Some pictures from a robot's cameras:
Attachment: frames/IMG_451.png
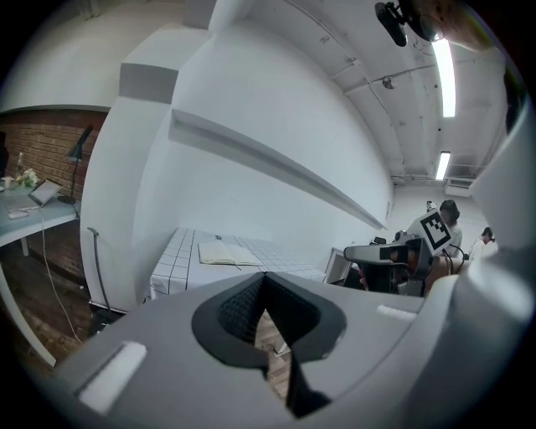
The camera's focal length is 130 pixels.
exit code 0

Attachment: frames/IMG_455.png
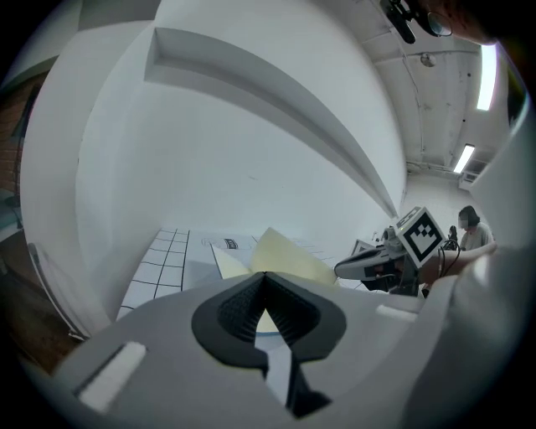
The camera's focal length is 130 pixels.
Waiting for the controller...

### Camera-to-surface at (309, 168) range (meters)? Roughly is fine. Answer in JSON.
{"answer_m": 0.7}

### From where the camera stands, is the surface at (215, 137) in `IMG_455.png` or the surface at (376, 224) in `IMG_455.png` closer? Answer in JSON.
{"answer": "surface at (215, 137) in `IMG_455.png`"}

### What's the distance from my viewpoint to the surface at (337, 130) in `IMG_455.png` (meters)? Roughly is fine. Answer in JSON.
{"answer_m": 0.6}

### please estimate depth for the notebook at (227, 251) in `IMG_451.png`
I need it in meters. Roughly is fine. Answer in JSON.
{"answer_m": 0.6}

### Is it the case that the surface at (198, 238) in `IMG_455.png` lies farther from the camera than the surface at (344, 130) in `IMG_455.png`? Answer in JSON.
{"answer": false}

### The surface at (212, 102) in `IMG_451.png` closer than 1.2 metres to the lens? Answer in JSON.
{"answer": true}

